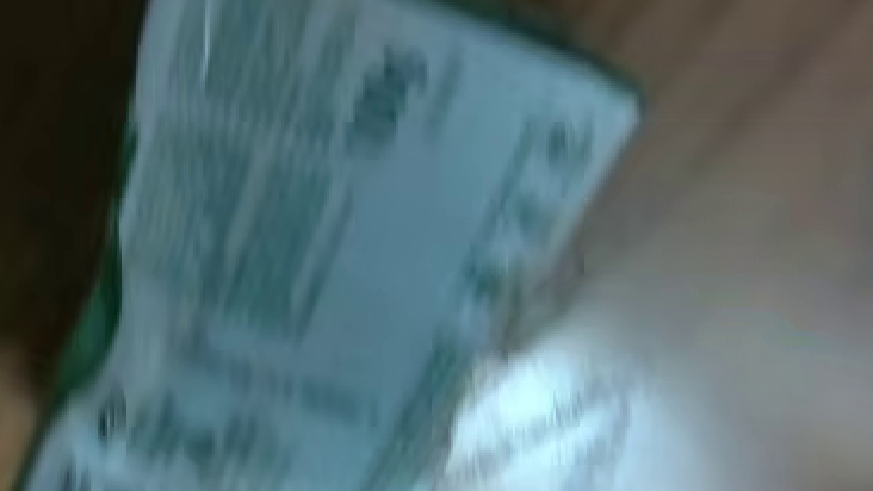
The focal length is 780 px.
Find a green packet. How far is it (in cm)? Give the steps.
Location: (380, 132)
Edge pixels: (117, 215), (502, 332)
Span in pixels = √((502 − 117)² + (332 − 215)²) = 402 px
Physical span ≈ 4.7 cm
Distance from the camera = focal length × physical span ÷ span in pixels = 780 × 4.7 ÷ 402 = 9.1 cm
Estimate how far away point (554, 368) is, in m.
0.13
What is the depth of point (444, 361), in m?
0.09
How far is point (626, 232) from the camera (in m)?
0.12
